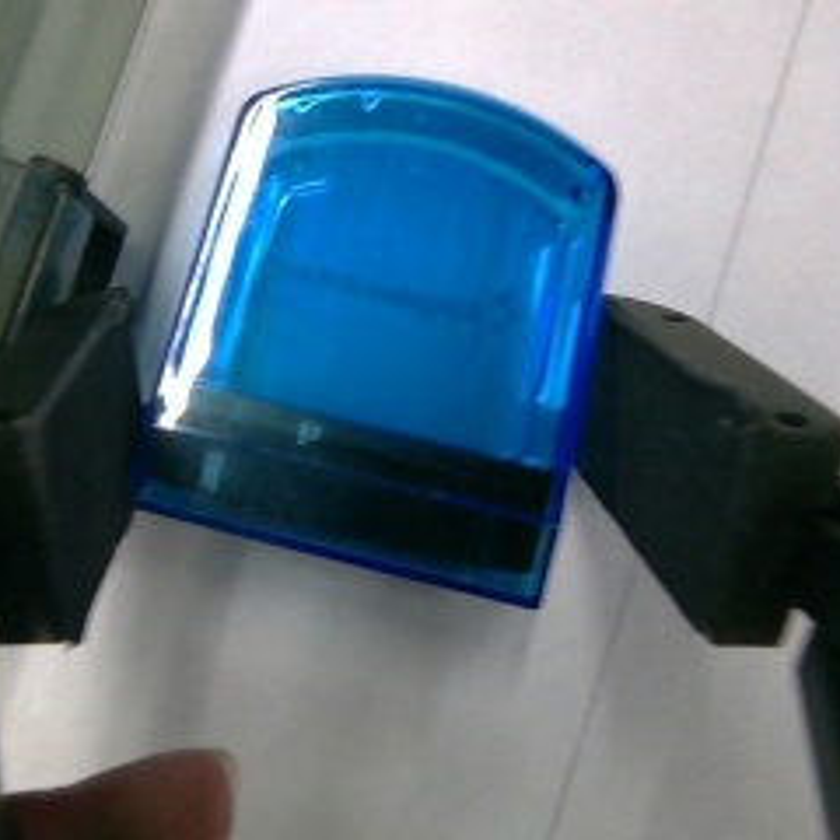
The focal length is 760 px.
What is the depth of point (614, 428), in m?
0.090
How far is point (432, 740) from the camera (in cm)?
10.7
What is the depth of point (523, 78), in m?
0.111
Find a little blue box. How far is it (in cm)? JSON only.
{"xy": [383, 330], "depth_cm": 9.1}
